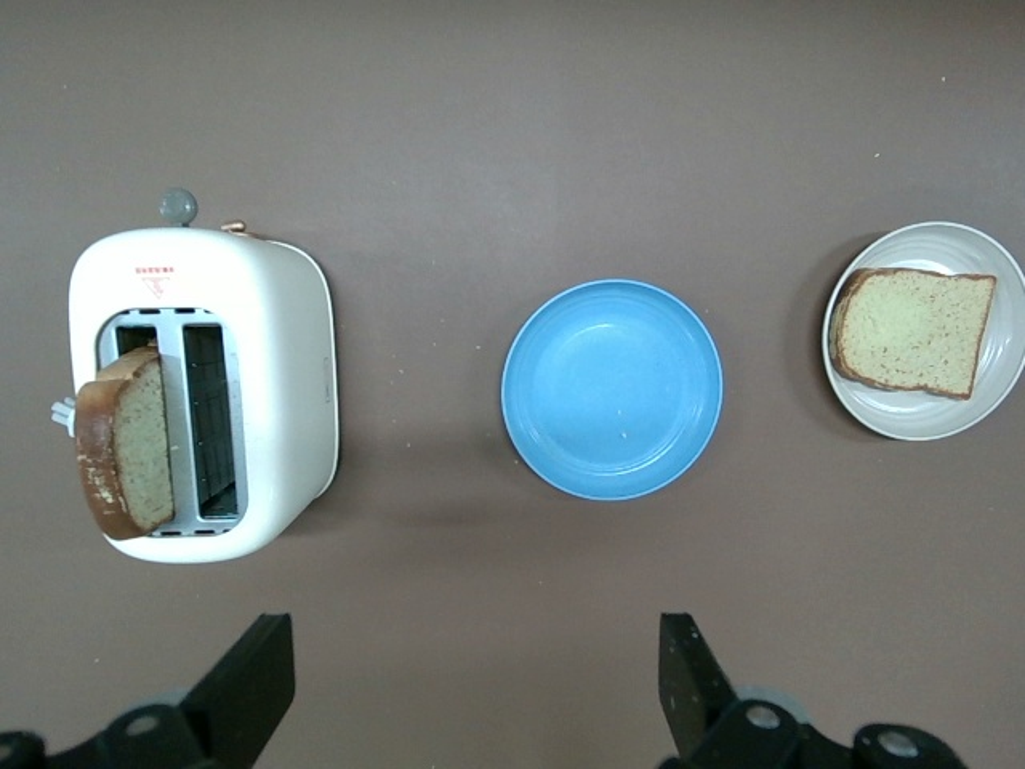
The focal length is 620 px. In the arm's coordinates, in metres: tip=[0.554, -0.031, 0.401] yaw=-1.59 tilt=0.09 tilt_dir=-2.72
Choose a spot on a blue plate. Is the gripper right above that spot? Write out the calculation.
Blue plate: pixel (614, 372)
Going straight down, the gripper lands at: (490, 385)
Gap right in the image ≈ 0.113 m
Gap up in the image ≈ 0.010 m
Image right, in the arm's axes = (cos(yaw), sin(yaw)) = (cos(-1.59), sin(-1.59)) = (-0.019, -1.000)
Image up, in the arm's axes = (-sin(yaw), cos(yaw)) = (1.000, -0.019)
Move = gap right × image right + gap up × image up = 0.113 × (-0.019, -1.000) + 0.010 × (1.000, -0.019) = (0.008, -0.113) m
New position = tip + move = (0.554, -0.031) + (0.008, -0.113) = (0.562, -0.144) m
Length of the move = √(0.008² + (-0.113)²) = 0.113 m
Lined up (within 0.02 m)? 0.113 ≥ 0.02, so no
